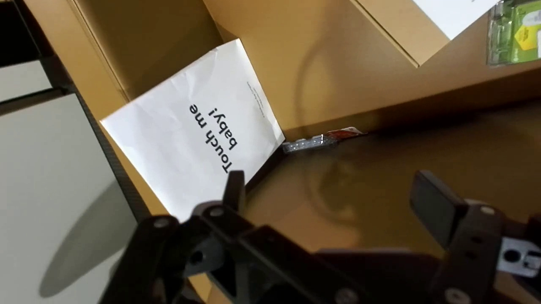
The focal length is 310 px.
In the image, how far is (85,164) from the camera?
5.296 ft

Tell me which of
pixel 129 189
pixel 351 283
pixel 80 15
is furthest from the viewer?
pixel 129 189

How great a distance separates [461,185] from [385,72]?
0.215 metres

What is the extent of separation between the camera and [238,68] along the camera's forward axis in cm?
57.8

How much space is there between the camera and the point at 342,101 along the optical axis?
56.9cm

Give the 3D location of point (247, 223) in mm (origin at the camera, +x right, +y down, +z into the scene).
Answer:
(-9, 25, 108)

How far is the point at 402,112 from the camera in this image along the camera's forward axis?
54.2cm

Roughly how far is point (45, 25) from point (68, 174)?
1.330 m

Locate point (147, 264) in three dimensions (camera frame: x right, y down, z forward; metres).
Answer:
(-0.035, 0.032, 0.087)

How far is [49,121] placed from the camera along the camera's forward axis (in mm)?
1463

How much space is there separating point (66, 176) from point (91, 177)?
4.96 inches

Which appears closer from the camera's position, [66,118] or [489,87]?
[489,87]

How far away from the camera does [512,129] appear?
43.4 cm

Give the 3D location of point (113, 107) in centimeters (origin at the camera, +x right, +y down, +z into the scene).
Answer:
(-23.2, -6.6, 45.4)

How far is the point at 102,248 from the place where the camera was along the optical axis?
1696 mm

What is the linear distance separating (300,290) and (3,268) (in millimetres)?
1728

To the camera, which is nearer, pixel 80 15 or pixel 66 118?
pixel 80 15

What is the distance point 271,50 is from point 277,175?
24.3cm

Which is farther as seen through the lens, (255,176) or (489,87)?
(255,176)

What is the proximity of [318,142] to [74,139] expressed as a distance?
1.429 m

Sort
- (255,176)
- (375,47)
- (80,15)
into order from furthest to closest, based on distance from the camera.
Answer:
(255,176)
(375,47)
(80,15)

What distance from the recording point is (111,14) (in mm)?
436

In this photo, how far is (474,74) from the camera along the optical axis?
0.464m
